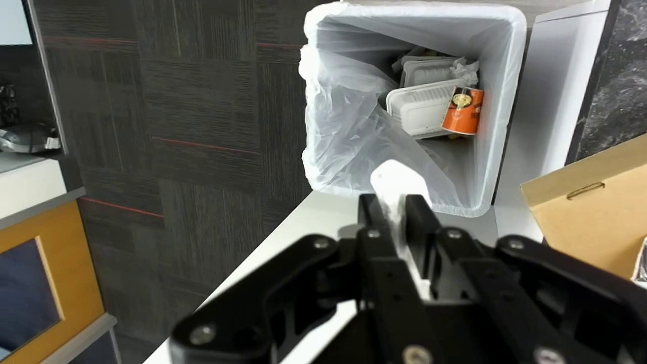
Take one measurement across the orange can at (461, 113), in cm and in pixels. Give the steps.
Actual size ≈ 11.7 cm
Edge pixels: (458, 134), (467, 88)
Size in the image = √((467 - 458)² + (134 - 88)²) = 47 px
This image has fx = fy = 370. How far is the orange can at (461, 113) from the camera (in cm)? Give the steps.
Distance from the camera = focal length × actual size / size in the image = 370 × 11.7 / 47 = 92.1 cm
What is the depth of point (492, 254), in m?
0.127
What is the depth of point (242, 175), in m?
1.849
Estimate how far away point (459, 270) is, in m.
0.108
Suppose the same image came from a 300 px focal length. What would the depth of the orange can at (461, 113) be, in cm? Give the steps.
Distance from the camera = focal length × actual size / size in the image = 300 × 11.7 / 47 = 74.7 cm
